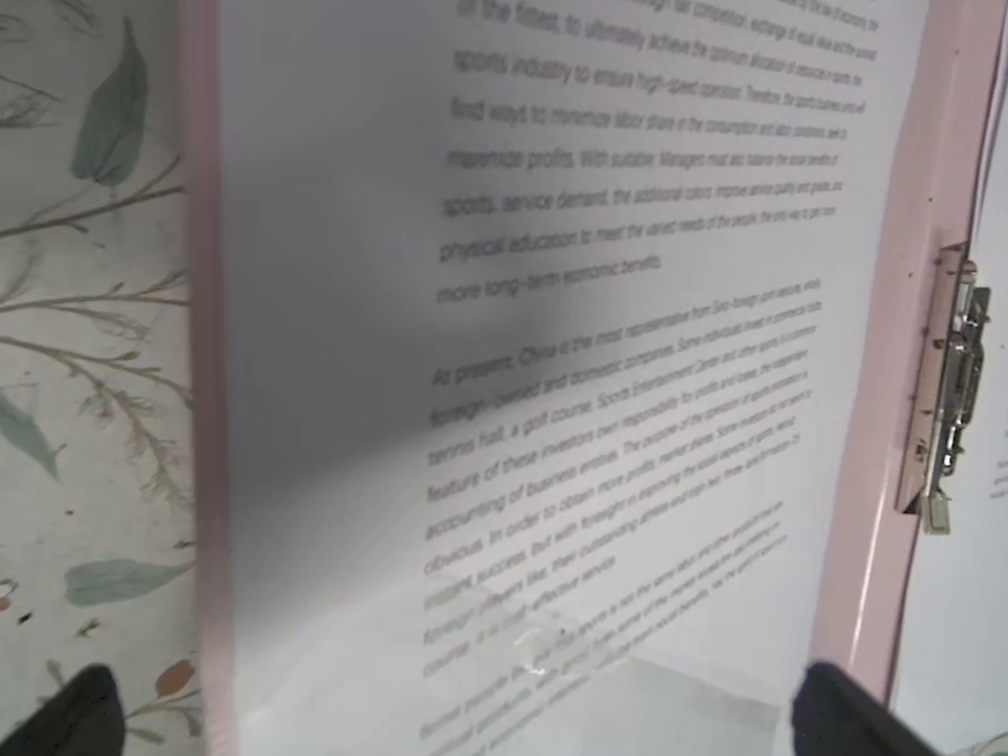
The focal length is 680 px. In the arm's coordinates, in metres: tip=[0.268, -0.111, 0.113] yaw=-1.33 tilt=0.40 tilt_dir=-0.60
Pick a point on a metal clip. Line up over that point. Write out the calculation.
Metal clip: at (950, 359)
Where the gripper would land: (336, 437)
Gap right in the picture ≈ 0.223 m
Gap up in the picture ≈ 0.004 m
Picture right, in the arm's axes = (cos(yaw), sin(yaw)) = (cos(-1.33), sin(-1.33)) = (0.238, -0.971)
Picture up, in the arm's axes = (-sin(yaw), cos(yaw)) = (0.971, 0.238)
Move = gap right × picture right + gap up × picture up = 0.223 × (0.238, -0.971) + 0.004 × (0.971, 0.238) = (0.057, -0.216) m
Target = tip + move = (0.268, -0.111) + (0.057, -0.216) = (0.325, -0.327) m
Distance to move = √(0.057² + (-0.216)²) = 0.223 m
Lined up already (within 0.02 m)? 0.223 ≥ 0.02, so no
